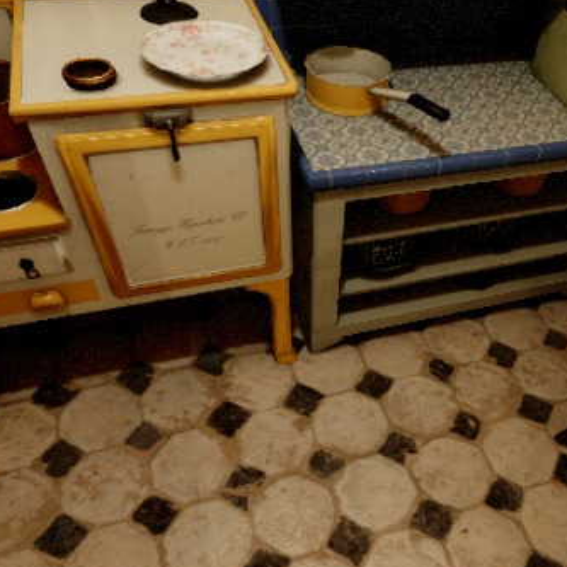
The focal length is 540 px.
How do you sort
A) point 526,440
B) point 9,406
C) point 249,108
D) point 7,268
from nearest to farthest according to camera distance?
point 249,108, point 7,268, point 526,440, point 9,406

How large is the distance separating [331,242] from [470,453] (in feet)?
2.90

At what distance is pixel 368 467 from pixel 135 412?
2.79 ft

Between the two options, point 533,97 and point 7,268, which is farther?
point 533,97

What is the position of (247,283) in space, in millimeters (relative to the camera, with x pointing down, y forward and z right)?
(12, 1806, -102)

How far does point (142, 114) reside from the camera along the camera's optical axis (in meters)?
1.38

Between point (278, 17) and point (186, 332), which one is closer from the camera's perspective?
point (278, 17)

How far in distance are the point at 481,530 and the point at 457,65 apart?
5.38 feet

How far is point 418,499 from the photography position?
66.2 inches

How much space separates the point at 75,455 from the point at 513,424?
154 centimetres

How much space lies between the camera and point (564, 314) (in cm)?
227

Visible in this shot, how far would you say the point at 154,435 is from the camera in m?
1.91

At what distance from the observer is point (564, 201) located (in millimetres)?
1979

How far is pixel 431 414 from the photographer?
1.92 meters

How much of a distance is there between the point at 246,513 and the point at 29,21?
147 centimetres

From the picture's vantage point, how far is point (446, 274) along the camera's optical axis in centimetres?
206

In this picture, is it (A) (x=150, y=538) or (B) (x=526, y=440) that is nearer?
(A) (x=150, y=538)

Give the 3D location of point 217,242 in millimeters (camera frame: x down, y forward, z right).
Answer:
(-104, 1657, -178)

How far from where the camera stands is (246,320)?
2.28 metres

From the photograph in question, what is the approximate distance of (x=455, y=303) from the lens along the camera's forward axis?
2.15m

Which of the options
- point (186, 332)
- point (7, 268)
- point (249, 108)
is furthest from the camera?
point (186, 332)

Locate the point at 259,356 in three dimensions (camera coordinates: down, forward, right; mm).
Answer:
(296, 2145, -82)

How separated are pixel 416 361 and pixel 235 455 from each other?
0.79m
